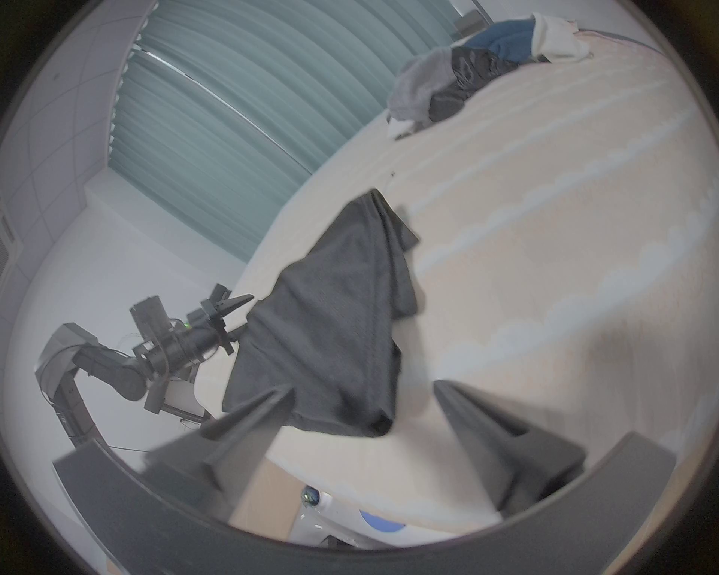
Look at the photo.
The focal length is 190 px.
Identify whichever of the spot at <258, 222> and the spot at <504, 398> lies farther from the camera. The spot at <258, 222> is the more distant one.
Identify whichever of the spot at <461, 183> and the spot at <460, 262> lies farther from the camera. The spot at <461, 183> is the more distant one.
Identify whichever of the spot at <309, 430> and the spot at <318, 266> lies farther from the camera. The spot at <318, 266> is the more distant one.
what is distance of the spot at <339, 417> to the camera
[mm] 115 millimetres or so.
In the actual world, the spot at <460, 262> is how far from the spot at <504, 398>? [mm] I'd say 82 millimetres.
